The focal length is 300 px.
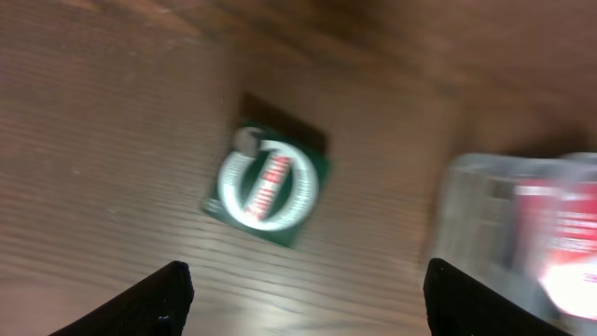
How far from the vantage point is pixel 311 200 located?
0.189 meters

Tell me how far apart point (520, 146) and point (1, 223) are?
36.8cm

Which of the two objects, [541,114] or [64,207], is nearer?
[64,207]

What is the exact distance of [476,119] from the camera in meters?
0.221

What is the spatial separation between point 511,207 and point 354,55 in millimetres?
158

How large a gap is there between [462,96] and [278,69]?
0.133 metres

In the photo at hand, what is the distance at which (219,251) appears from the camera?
21.5cm

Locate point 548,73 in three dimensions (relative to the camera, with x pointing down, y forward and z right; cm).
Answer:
(-7.1, 22.2, 18.3)

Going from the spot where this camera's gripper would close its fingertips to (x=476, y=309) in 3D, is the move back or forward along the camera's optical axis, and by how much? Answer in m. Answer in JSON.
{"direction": "back", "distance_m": 0.028}

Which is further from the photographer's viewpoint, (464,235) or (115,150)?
(464,235)

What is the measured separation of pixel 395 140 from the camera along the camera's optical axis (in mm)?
217

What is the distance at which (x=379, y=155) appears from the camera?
0.217 m

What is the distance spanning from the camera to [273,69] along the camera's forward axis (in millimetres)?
199

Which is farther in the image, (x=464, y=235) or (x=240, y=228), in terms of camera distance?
(x=464, y=235)

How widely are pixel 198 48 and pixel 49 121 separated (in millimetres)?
104

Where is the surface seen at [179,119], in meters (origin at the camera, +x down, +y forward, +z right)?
(-0.033, 0.197, -0.079)

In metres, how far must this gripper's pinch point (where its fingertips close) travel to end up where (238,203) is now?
0.097

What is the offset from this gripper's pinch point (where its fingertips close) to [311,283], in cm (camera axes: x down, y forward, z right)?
(5.2, 13.3, 0.9)

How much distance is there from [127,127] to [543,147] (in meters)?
0.302

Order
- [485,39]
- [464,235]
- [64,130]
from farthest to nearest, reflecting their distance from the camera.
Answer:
[464,235] > [485,39] > [64,130]

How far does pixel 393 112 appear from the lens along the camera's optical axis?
0.213 meters

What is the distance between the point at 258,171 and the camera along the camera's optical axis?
182mm

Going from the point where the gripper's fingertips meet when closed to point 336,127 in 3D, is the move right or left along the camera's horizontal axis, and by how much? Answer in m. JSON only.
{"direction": "right", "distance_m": 0.025}

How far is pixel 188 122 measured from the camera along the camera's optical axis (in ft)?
0.651

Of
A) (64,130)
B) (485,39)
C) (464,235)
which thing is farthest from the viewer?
(464,235)

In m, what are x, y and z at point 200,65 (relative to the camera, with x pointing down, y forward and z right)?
(-0.066, 0.193, -0.065)

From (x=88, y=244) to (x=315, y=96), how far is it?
0.184 m
